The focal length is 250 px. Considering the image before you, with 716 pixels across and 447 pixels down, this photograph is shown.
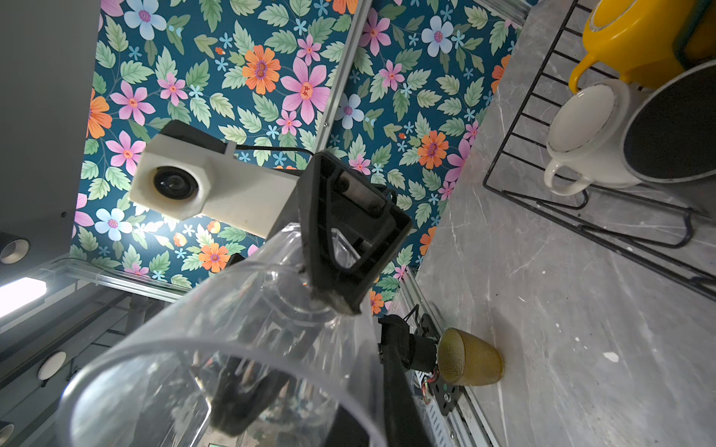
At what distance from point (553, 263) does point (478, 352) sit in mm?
162

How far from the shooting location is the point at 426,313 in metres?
0.620

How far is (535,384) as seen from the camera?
333 millimetres

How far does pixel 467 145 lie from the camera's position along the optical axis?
76.1 cm

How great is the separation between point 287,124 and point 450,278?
1.858 feet

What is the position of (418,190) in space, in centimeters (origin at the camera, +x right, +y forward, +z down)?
(13.7, 78.2, -7.5)

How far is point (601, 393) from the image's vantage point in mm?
265

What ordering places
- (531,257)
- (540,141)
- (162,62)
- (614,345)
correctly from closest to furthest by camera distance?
(614,345) → (531,257) → (540,141) → (162,62)

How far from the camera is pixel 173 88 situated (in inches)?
24.97

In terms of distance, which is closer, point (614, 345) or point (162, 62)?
point (614, 345)

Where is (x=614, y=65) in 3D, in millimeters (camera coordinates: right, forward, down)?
(256, 268, -151)

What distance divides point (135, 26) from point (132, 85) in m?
0.126

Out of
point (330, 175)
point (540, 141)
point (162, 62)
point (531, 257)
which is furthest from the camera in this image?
point (162, 62)

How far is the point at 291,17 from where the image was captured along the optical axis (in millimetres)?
623

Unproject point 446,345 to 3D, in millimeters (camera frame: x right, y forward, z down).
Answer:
(116, 405, 196)

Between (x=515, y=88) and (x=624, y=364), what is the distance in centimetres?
52.9

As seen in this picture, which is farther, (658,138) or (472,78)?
(472,78)

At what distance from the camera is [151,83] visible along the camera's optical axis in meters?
0.627

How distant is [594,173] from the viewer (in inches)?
10.82

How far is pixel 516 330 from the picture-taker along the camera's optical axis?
1.256ft

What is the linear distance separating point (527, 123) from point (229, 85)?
0.711m

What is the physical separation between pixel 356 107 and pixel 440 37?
0.923 ft

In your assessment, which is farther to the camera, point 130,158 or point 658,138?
point 130,158
